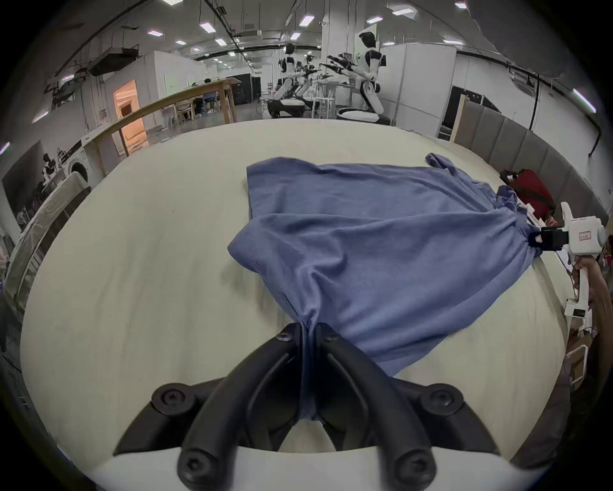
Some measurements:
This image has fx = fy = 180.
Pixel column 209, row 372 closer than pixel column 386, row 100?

yes

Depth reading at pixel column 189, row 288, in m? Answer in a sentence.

The camera is 0.183 m from pixel column 189, row 288.

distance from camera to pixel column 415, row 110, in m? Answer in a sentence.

It's 2.030 m away.

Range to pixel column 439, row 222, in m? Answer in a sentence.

It's about 0.229 m away.

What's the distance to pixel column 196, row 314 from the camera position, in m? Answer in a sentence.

It's roughly 0.161 m from the lens.

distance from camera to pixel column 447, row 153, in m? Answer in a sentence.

The camera is 0.610 m from pixel column 447, row 153.

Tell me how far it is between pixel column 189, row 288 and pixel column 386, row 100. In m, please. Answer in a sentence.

The distance is about 4.077 m.

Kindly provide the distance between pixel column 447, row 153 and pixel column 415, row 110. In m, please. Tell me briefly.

Around 2.506 m, point to point.

